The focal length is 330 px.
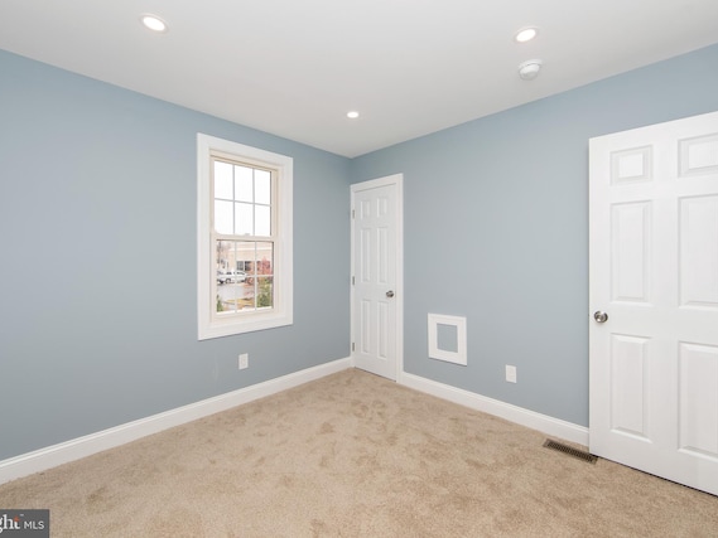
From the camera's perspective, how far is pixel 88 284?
2280 mm

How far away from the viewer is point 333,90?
2399 mm

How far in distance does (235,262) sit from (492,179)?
2.46 metres

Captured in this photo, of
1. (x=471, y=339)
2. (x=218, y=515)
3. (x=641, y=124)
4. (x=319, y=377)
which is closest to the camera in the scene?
(x=218, y=515)

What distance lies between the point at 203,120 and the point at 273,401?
8.45 feet

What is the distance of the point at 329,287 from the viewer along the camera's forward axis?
3.81 m

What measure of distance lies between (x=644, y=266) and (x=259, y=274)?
10.1ft

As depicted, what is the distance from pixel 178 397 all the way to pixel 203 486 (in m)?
0.98

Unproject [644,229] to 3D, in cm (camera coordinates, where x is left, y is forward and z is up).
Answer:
(-176, 198, 24)

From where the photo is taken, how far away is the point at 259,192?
3308 mm

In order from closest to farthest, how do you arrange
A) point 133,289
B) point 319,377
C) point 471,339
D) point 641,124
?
point 641,124, point 133,289, point 471,339, point 319,377

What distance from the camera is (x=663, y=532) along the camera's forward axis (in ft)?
5.04

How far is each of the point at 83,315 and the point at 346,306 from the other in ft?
8.01

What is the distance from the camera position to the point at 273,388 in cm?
325

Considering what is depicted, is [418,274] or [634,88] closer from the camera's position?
[634,88]

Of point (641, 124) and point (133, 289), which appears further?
point (133, 289)

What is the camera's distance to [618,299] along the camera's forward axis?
2.08 m

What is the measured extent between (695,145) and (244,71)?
9.05 feet

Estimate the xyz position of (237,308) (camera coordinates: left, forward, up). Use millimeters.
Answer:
(1161, 3168, -376)

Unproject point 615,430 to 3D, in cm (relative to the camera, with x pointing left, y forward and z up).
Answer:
(-167, 208, -105)

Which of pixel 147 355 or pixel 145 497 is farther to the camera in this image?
pixel 147 355

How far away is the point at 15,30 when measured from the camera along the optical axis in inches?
71.6

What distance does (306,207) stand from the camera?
357 centimetres
